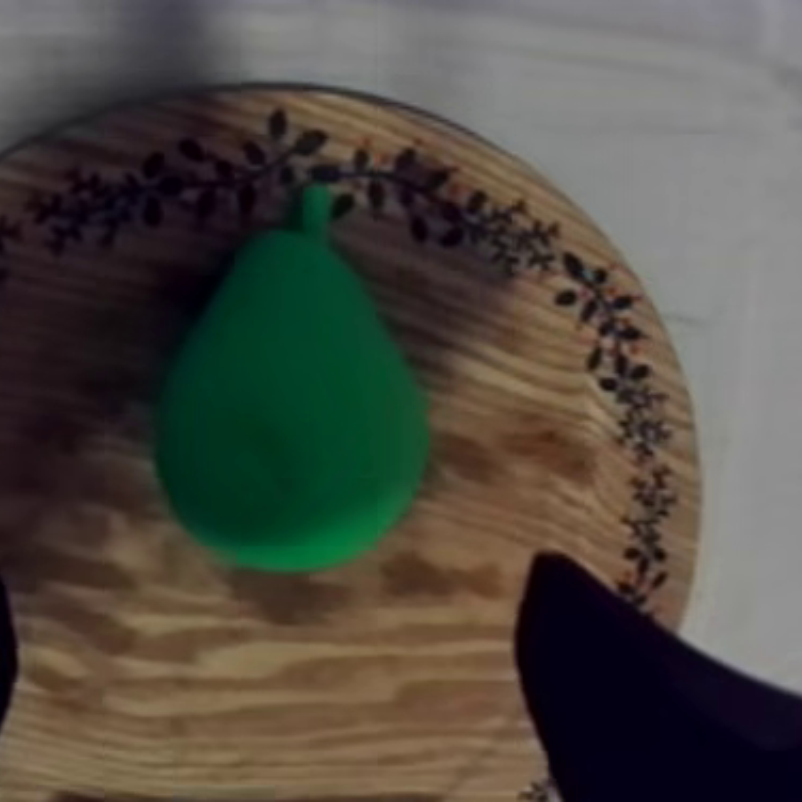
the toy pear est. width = 59 millimeters
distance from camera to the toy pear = 172 millimeters
